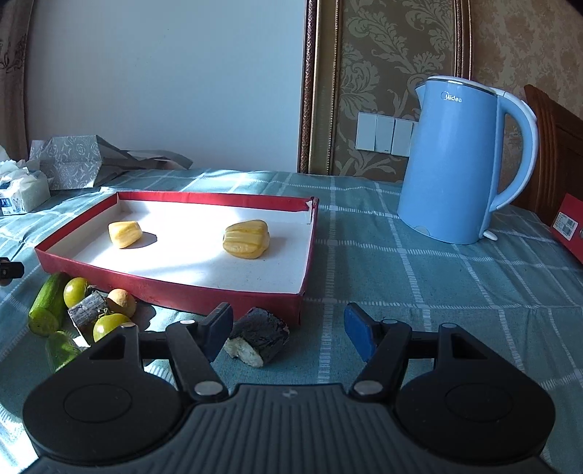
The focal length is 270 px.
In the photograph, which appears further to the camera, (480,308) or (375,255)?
(375,255)

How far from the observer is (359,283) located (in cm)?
25.8

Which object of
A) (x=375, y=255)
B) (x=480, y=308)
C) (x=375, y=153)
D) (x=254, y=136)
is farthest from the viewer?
(x=254, y=136)

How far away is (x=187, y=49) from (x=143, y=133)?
0.290m

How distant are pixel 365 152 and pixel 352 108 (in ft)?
0.353

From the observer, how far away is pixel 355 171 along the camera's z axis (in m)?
0.627

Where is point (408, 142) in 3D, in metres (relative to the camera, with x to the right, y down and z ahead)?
(0.283, -0.236, 0.569)

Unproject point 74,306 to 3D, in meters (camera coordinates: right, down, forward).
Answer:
(-0.168, 0.050, 0.161)

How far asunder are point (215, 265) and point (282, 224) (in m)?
0.112

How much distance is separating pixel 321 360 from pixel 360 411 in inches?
5.55

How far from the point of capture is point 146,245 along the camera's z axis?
0.294 m

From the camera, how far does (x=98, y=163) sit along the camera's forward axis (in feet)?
1.539

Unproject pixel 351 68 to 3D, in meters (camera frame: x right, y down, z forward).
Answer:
(0.141, -0.391, 0.514)

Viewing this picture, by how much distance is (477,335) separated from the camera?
0.190 metres

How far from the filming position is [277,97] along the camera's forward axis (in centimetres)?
62.5

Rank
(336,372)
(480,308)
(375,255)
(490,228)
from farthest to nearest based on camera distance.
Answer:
(490,228) → (375,255) → (480,308) → (336,372)

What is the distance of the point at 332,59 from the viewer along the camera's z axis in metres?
0.501

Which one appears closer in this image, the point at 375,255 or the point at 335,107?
the point at 375,255

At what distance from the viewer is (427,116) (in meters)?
0.325

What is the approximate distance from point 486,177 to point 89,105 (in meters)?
1.119

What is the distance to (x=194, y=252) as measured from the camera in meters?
0.289

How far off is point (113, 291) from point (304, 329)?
0.529 feet

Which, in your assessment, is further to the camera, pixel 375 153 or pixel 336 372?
pixel 375 153
